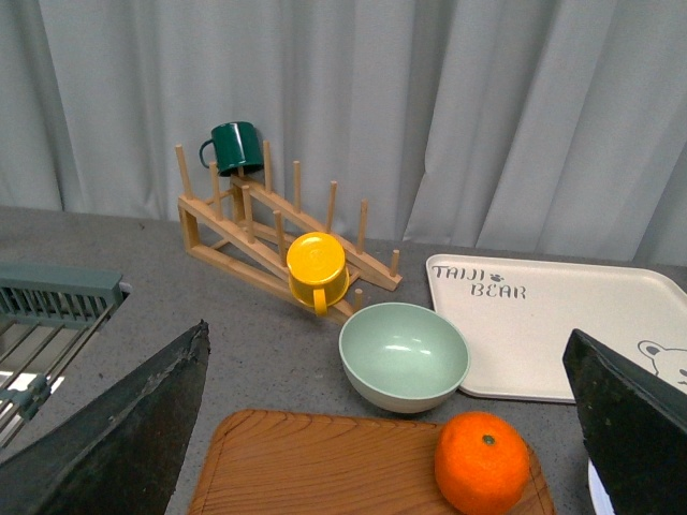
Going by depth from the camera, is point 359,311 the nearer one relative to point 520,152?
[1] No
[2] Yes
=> 2
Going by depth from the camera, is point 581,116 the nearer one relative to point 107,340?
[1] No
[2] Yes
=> 1
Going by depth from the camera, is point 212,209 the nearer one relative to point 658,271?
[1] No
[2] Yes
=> 2
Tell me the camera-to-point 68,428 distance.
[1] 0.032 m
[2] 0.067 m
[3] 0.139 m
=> 2
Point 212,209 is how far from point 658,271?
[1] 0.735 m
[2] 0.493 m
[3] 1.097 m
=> 1
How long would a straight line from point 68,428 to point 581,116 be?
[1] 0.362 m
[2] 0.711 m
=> 2
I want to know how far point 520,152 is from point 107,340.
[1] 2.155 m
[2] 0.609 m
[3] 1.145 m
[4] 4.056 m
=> 2
